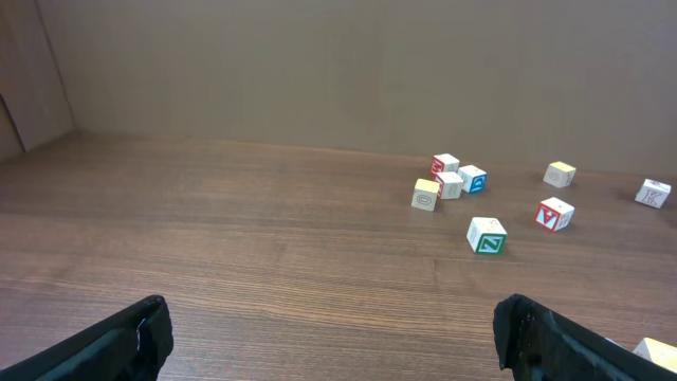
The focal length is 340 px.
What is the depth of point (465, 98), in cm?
57.0
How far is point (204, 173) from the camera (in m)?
0.517
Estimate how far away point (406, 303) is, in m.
0.320
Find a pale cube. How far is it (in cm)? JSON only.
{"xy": [557, 178], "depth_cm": 54.6}
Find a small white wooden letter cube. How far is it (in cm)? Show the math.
Position in the image: (426, 188)
Endpoints: (421, 209), (428, 180)
Size in pixels = sqrt((428 - 421)^2 + (209 - 180)^2) = 30 px
Real size ≈ 4.0 cm
Distance = focal length * real size / size in pixels = 340 * 4.0 / 30 = 45.3 cm
